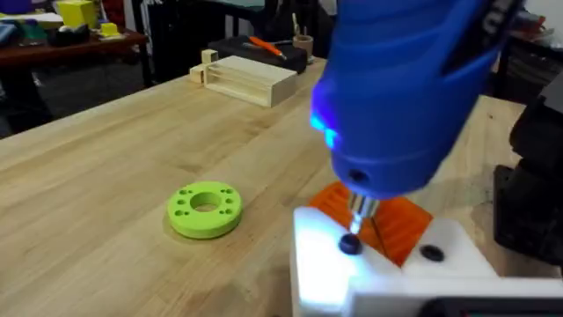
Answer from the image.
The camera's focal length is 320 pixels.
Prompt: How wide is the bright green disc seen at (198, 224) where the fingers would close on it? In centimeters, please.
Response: 8.5 centimeters

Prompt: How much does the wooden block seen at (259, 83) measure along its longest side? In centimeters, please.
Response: 21.2 centimeters

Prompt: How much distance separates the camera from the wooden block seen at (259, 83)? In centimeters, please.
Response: 67.1 centimeters

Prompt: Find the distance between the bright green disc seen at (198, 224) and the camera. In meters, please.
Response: 0.358 meters

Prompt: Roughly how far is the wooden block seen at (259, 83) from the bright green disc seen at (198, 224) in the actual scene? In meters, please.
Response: 0.394 meters

